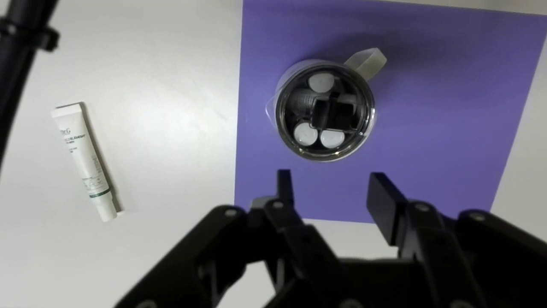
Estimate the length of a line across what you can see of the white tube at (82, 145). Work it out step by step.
True span ≈ 14.2 cm
Endpoints: (64, 106), (115, 216)
Apparent span = √((115 − 64)² + (216 − 106)²) = 121 px
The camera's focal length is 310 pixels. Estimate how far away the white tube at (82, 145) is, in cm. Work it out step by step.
Distance = focal length × true span / apparent span = 310 × 14.2 / 121 = 36.4 cm
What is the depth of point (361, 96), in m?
0.26
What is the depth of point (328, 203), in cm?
40.0
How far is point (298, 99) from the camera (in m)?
0.27
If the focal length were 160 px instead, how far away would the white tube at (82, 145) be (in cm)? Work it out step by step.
Distance = focal length × true span / apparent span = 160 × 14.2 / 121 = 18.8 cm
